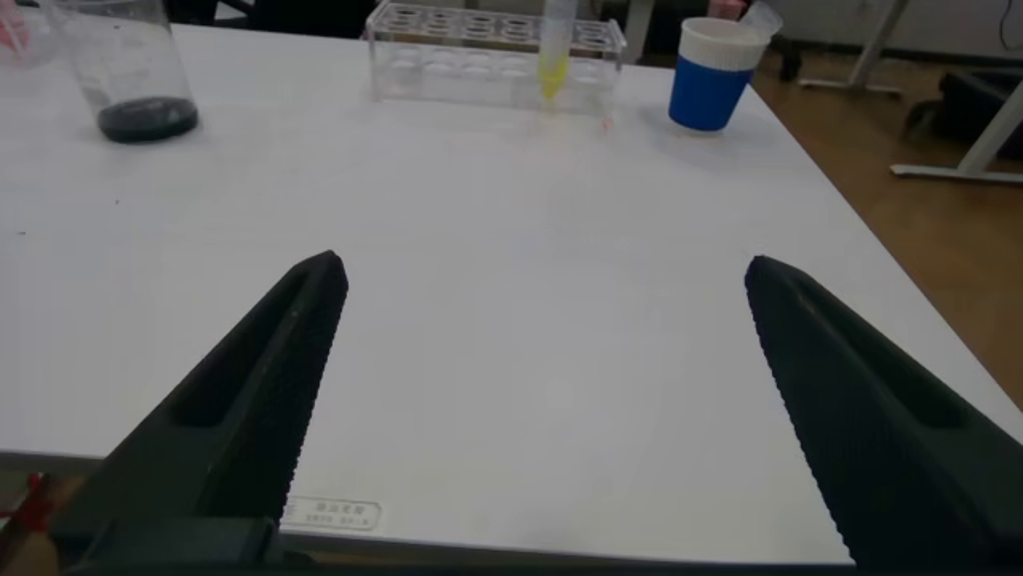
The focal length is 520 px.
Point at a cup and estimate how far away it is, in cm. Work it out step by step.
Pixel: (723, 45)
Edge pixels: (677, 69), (748, 81)
Span in the image = sqrt((748 - 677)^2 + (81 - 69)^2) = 72 px
True span: about 6.3 cm
Depth = focal length * true span / span in the image = 520 * 6.3 / 72 = 45.5 cm
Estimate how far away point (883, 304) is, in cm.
33.5
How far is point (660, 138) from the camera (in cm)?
49.6
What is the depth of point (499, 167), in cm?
43.6
